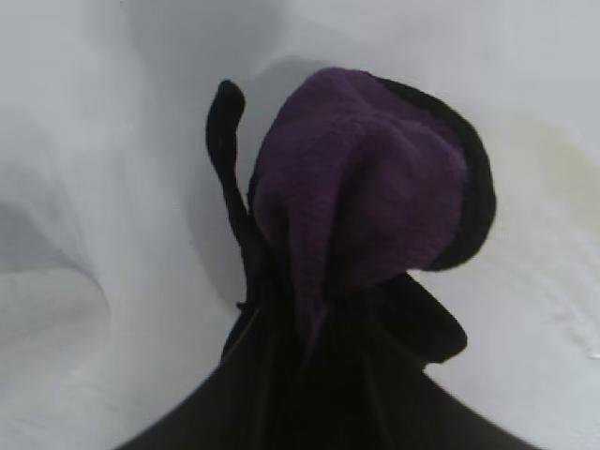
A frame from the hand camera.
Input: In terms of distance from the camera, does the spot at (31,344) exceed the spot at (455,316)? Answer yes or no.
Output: Yes
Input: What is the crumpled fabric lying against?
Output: A pale, whitish surface
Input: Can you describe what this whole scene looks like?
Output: A crumpled piece of soft purple fabric with black edging rests on a pale, whitish surface. A thin black strip sticks up beside it, and dark, blurry shapes fill the bottom of the view. The lighting is dim and the picture is a little soft.
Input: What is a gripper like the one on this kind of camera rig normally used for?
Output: It is used for grasping, holding and moving objects.
